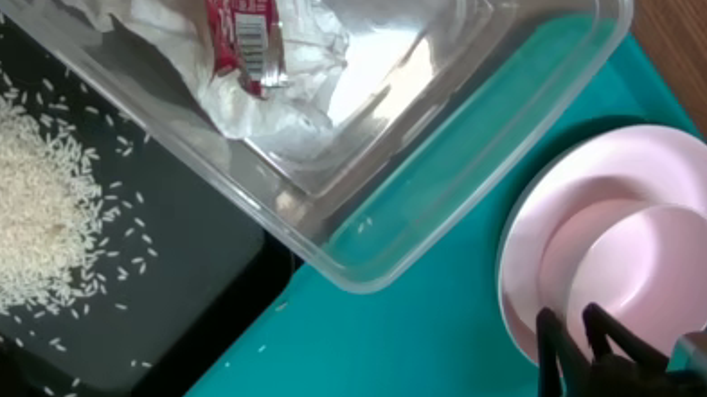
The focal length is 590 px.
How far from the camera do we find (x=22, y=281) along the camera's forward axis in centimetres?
32.2

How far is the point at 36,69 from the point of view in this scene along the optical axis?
0.290 metres

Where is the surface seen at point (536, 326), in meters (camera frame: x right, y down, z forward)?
(0.116, 0.081, 0.387)

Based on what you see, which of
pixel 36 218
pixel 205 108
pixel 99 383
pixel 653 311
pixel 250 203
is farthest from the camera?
pixel 653 311

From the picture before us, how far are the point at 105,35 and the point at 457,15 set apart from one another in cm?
19.6

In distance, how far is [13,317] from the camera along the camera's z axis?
328 millimetres

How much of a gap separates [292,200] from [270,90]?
8.3 centimetres

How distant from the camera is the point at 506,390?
0.451m

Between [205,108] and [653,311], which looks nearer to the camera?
[205,108]

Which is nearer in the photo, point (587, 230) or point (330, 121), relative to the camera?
point (330, 121)

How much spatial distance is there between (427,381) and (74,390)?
237 millimetres

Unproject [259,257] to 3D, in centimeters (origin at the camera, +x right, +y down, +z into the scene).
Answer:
(-5.8, 3.6, 35.8)

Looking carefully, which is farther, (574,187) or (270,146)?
(574,187)

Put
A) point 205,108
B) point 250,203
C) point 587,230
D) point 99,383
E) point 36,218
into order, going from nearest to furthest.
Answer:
point 250,203 → point 205,108 → point 36,218 → point 99,383 → point 587,230

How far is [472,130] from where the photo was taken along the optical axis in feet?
1.123

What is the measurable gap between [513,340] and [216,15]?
29.1 centimetres

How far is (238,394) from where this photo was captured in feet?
1.267

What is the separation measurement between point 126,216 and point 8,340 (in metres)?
0.103

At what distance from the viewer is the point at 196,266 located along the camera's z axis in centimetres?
35.1

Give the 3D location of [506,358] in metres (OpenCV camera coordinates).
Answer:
(0.110, 0.116, 0.441)

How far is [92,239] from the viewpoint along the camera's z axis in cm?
32.6

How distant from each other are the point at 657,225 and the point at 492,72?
7.21 inches

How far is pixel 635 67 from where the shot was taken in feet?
1.253
